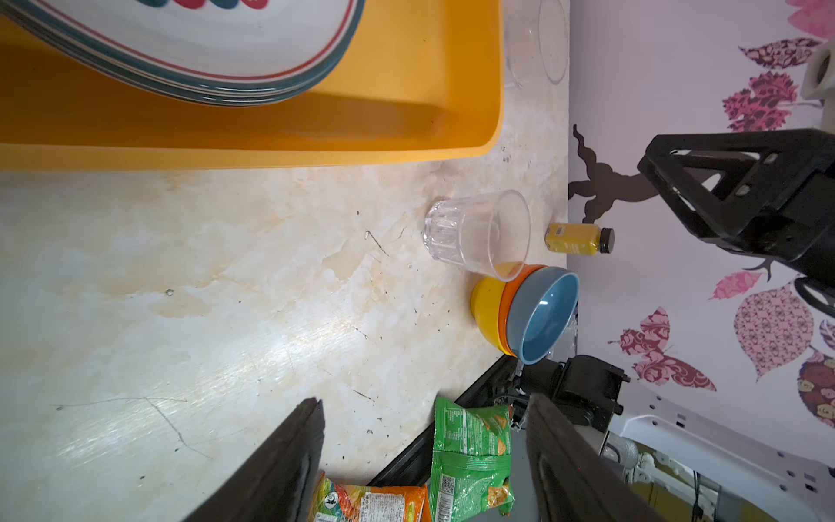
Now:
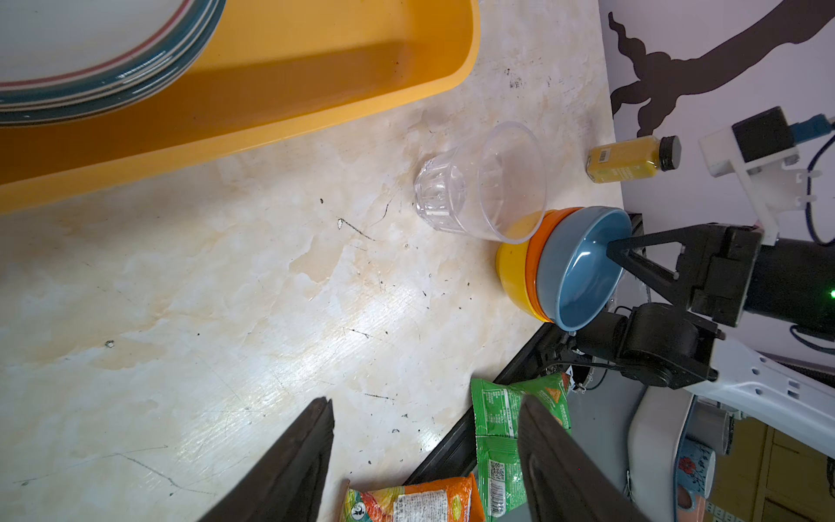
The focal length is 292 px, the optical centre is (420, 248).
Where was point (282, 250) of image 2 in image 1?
[320, 245]
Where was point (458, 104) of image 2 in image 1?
[466, 164]
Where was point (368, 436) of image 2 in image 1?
[347, 431]
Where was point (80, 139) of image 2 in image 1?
[201, 117]
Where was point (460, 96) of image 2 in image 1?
[469, 158]
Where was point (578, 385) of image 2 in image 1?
[515, 423]
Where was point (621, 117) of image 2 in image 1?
[573, 204]
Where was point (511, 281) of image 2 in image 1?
[484, 314]
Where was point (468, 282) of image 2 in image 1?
[448, 309]
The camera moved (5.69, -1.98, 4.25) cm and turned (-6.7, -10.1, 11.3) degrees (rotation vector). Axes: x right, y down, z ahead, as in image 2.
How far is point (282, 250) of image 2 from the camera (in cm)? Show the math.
Same point in image 1: (320, 245)
Lens distortion: small
With the camera's turn undone = (320, 245) rotated by (6.7, 10.1, -11.3) degrees = (372, 226)
Parallax in x = 372 − 282 = 90 px
Pixels from centre = 372 − 420 = -48 px
Depth = (focal length × move right − pixels from centre × move ahead) / parallax = (292 × 5.69 − (-48) × 4.25) / 90 = (1661.48 − (-204)) / 90 = 1865.48 / 90 = 20.7 cm
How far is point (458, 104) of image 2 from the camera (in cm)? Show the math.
Same point in image 1: (466, 164)
Lens distortion: small, but non-square pixels can throw off triangulation
Depth by eye ≈ 29.8 cm
